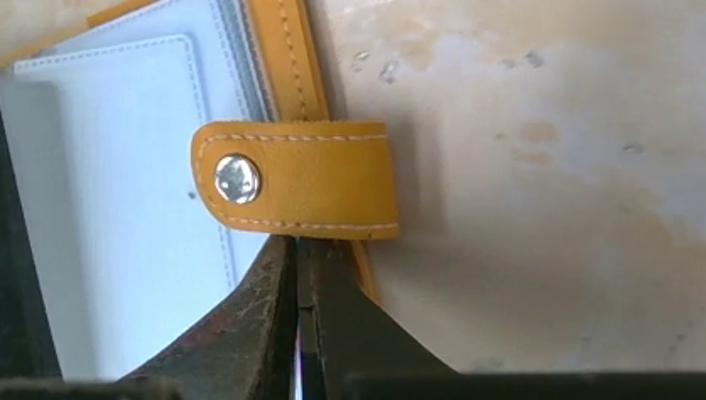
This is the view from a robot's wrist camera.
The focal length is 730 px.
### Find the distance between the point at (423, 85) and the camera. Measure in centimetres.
13.8 centimetres

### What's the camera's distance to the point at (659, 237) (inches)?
4.8 inches

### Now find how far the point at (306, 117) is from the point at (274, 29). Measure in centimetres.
1.9 centimetres

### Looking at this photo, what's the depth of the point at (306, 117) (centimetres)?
14.6 centimetres

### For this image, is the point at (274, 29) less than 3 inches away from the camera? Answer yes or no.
No

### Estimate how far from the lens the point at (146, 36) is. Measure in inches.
6.2 inches

